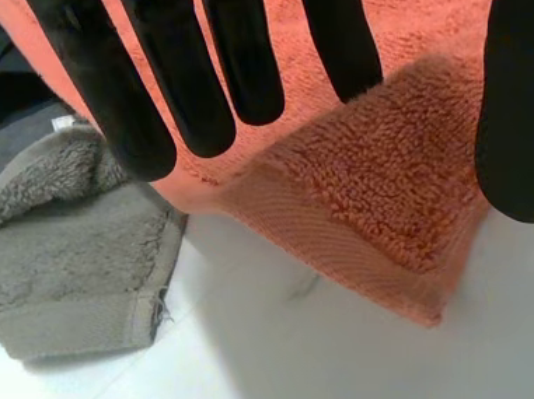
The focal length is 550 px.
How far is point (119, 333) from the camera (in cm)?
19.9
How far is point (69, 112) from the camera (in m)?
0.27
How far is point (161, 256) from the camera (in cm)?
21.5
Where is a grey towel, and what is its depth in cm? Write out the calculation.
Position in the image: (60, 258)
Opposite edges: (0, 342), (139, 188)
Span in the image = √((139 - 0)² + (342 - 188)²) = 207 px
Actual span ≈ 8.3 cm
Depth = focal length · actual span / span in the image = 550 · 8.3 / 207 = 22.1 cm
